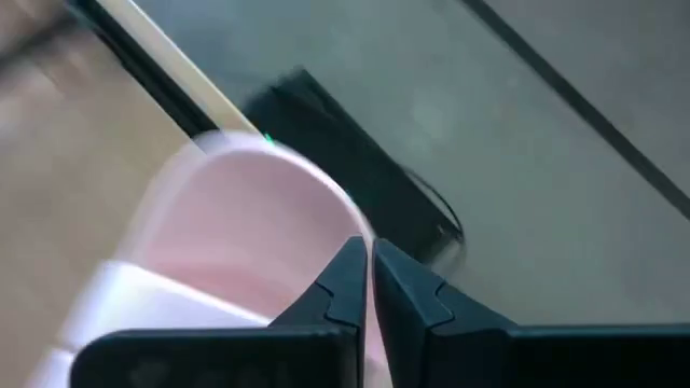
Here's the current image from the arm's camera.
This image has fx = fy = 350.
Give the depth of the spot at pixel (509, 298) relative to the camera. 3.8 feet
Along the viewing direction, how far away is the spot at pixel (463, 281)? 3.7 feet
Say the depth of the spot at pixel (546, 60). 4.4 feet
